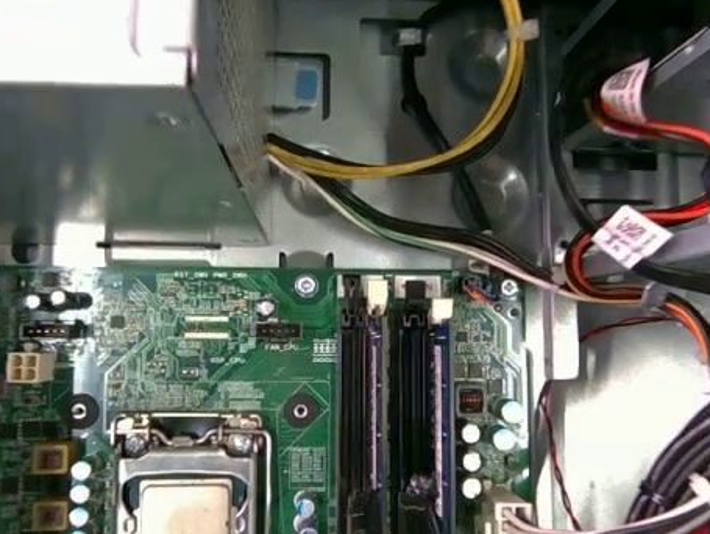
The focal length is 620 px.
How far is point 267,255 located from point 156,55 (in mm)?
150

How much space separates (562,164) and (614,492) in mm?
138

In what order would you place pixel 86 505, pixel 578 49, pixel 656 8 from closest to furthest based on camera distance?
pixel 656 8
pixel 86 505
pixel 578 49

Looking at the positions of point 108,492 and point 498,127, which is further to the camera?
point 108,492

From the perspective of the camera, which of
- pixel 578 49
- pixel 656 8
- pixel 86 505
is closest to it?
pixel 656 8

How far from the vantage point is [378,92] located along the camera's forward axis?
239mm

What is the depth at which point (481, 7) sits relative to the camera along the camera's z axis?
244 mm

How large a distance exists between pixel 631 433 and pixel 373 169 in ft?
0.477

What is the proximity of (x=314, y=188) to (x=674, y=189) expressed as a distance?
0.455 feet

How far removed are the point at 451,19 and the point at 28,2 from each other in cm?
19.4

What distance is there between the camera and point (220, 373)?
8.40 inches

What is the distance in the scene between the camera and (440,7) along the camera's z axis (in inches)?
9.48

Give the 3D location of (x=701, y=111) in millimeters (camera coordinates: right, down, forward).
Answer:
(108, -48, 193)

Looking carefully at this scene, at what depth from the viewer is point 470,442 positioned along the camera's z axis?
0.206 metres

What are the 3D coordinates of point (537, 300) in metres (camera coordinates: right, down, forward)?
(0.068, 0.013, 0.230)

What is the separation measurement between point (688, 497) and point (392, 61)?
7.02 inches

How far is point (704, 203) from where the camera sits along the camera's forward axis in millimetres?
161

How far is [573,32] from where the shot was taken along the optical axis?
240mm

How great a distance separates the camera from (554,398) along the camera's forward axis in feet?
0.769

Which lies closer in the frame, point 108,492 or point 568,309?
point 108,492

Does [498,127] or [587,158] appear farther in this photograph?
[587,158]

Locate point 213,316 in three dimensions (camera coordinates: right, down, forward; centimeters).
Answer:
(-4.9, 1.7, 21.6)

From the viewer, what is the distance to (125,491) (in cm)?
20.2
